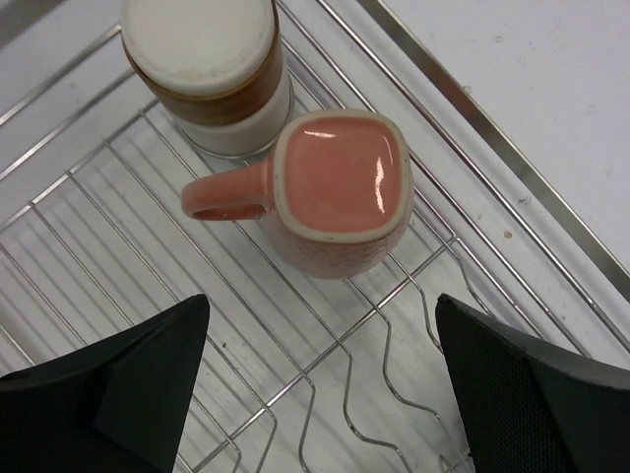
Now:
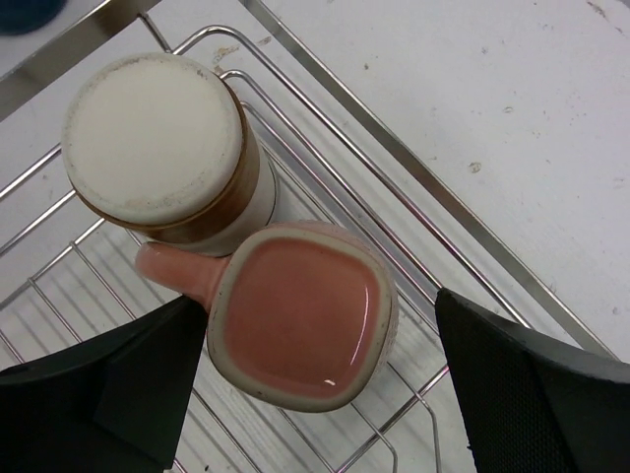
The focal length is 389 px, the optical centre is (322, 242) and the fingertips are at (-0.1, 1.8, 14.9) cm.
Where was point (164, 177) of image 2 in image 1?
[211, 52]
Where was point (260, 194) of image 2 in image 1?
[281, 90]
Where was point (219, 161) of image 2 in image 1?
[257, 40]
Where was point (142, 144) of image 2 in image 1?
[191, 23]
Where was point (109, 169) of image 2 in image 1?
[164, 44]
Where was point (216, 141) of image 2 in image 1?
[254, 24]
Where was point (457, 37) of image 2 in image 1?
out of view
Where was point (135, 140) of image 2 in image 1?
[185, 19]
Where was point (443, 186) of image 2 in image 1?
[450, 78]
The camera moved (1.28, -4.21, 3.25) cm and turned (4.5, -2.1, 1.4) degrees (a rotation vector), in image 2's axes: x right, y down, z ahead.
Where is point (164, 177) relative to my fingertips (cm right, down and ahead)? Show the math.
Match in image 1: (211, 52)
Lens distortion: small
Corrected for the turn = (211, 52) rotated by (-4.5, 2.1, -1.4) degrees = (226, 93)
Disparity in y = 93 - 177 = -84 px
Pixels from centre = 93 - 242 = -149 px
Depth = (focal length * move down - pixels from centre * move ahead) / disparity = (389 * (-4.21) - (-149) * 3.25) / (-84) = (-1637.69 - (-484.25)) / (-84) = -1153.44 / (-84) = 13.7 cm
Right of the camera = (x - centre x) * depth / focal length = (164 - 322) * 13.7 / 389 = -5.6 cm
Down from the camera = (y - centre y) * depth / focal length = (177 - 242) * 13.7 / 389 = -2.3 cm
From the fingertips = (right, down, depth) - fingertips = (-5.6, -2.3, 13.7) - (-0.1, 1.8, 14.9) = (-5.5, -4.1, -1.2) cm
Between the fingers? no
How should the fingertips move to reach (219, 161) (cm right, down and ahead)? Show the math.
Match in image 1: (257, 40)
Lens distortion: small
Corrected for the turn = (257, 40) rotated by (-4.5, 2.1, -1.4) degrees = (269, 80)
Disparity in y = 80 - 161 = -81 px
Pixels from centre = 80 - 242 = -162 px
Depth = (focal length * move down - pixels from centre * move ahead) / disparity = (389 * (-4.21) - (-162) * 3.25) / (-81) = (-1637.69 - (-526.5)) / (-81) = -1111.19 / (-81) = 13.7 cm
Right of the camera = (x - centre x) * depth / focal length = (219 - 322) * 13.7 / 389 = -3.6 cm
Down from the camera = (y - centre y) * depth / focal length = (161 - 242) * 13.7 / 389 = -2.9 cm
From the fingertips = (right, down, depth) - fingertips = (-3.6, -2.9, 13.7) - (-0.1, 1.8, 14.9) = (-3.5, -4.7, -1.2) cm
Between the fingers? no
